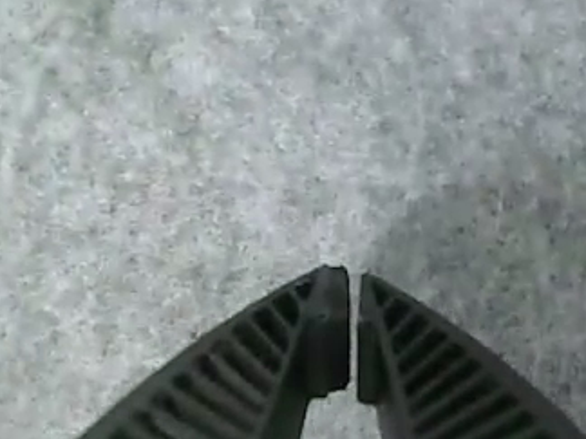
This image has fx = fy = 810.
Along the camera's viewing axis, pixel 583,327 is 13 cm out.
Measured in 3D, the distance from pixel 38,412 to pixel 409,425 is 8 cm.
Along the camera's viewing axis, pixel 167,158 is 15 cm out.
